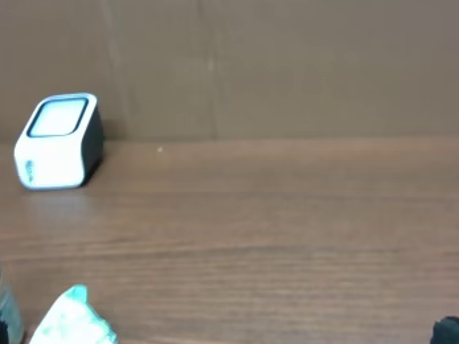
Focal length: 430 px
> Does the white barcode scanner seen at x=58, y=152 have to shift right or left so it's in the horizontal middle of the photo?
right
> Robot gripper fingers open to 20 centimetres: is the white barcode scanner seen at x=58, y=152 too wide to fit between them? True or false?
false
